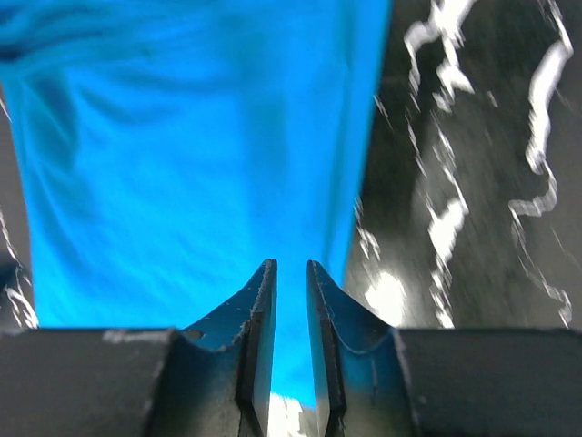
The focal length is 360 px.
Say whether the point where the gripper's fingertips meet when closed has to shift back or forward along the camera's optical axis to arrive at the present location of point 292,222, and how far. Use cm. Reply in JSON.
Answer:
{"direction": "forward", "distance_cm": 3.0}

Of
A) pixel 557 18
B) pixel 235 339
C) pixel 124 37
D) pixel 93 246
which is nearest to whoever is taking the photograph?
pixel 235 339

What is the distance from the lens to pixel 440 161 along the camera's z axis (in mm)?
166

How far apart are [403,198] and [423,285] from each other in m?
0.048

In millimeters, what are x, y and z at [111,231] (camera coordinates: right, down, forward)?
(-102, 5, 196)

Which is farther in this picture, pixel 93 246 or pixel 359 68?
pixel 93 246

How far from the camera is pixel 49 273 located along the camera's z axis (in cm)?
21.7

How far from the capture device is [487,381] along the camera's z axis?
3.1 centimetres

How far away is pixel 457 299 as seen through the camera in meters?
0.185

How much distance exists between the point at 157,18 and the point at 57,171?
0.098m

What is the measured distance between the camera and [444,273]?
182 mm

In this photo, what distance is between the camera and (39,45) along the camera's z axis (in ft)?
0.566

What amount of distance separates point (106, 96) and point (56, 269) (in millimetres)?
111

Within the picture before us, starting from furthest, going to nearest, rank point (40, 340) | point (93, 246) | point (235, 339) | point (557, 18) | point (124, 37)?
point (93, 246) > point (124, 37) > point (557, 18) > point (235, 339) > point (40, 340)

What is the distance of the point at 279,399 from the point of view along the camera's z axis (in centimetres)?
22.7

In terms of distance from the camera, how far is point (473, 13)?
0.146 metres

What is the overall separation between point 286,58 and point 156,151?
78 millimetres

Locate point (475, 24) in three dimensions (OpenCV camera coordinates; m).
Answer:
(0.075, -0.082, 0.147)

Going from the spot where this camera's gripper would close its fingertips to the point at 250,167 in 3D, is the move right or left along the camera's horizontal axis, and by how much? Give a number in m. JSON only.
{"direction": "left", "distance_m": 0.020}

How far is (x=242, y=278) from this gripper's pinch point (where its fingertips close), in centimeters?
5.1

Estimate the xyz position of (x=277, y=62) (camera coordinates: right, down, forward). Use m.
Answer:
(-0.008, -0.071, 0.158)

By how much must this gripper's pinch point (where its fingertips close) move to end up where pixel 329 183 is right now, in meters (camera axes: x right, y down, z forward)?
(0.018, -0.038, 0.022)

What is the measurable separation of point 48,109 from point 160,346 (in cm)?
20.3

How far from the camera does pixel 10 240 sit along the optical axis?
0.239 metres

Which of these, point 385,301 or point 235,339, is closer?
point 235,339

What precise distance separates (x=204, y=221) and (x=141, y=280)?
0.055m
